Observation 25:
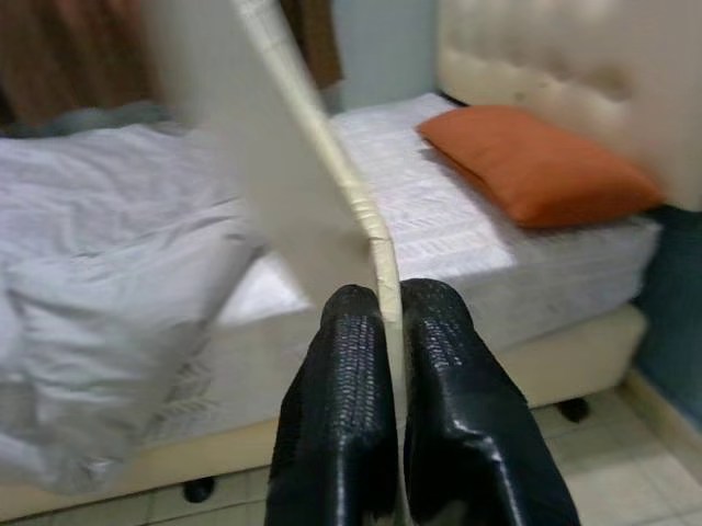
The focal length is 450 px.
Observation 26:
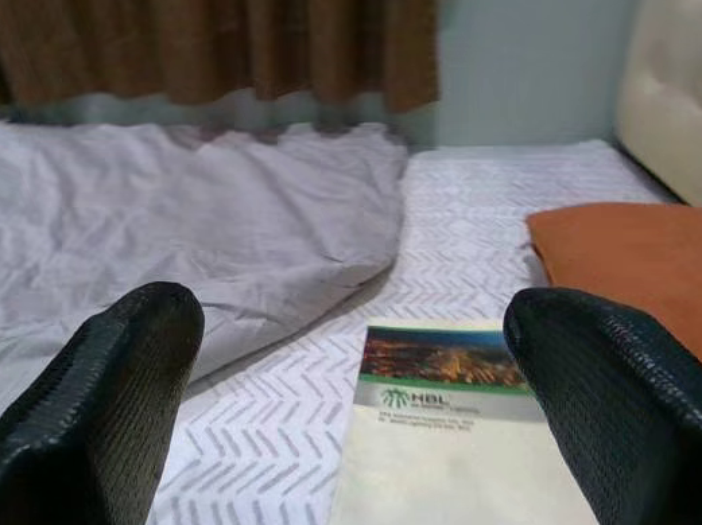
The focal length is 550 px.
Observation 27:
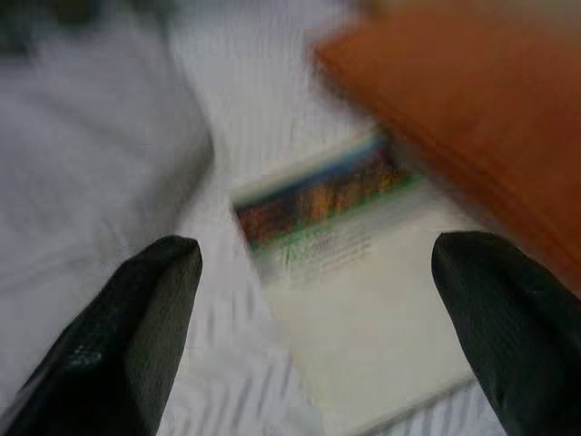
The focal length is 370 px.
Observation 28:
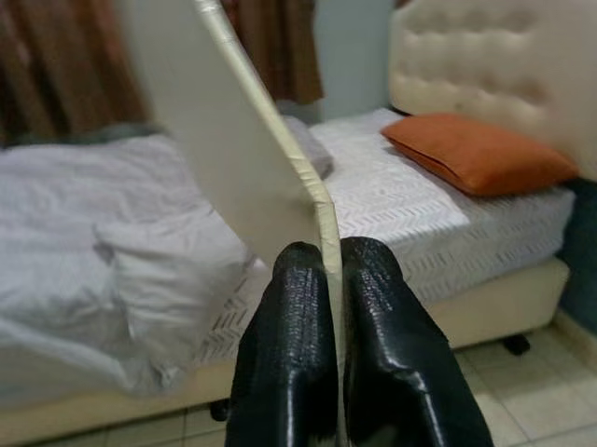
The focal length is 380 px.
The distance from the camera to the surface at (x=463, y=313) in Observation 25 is 7.7 cm.
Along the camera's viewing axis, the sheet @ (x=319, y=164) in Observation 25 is 10.4 cm out.
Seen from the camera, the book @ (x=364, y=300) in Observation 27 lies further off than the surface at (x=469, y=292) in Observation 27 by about 23.2 cm.
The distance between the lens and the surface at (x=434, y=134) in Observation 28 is 93.8 cm.
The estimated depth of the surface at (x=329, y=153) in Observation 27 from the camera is 44.5 cm.
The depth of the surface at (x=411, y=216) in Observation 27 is 36.3 cm.
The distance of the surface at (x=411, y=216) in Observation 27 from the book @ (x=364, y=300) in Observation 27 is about 10.3 cm.
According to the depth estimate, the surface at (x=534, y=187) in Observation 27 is 26.1 cm from the camera.
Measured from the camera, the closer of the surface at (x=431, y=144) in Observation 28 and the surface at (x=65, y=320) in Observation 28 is the surface at (x=65, y=320) in Observation 28.
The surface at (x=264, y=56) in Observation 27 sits 64.9 cm from the camera.
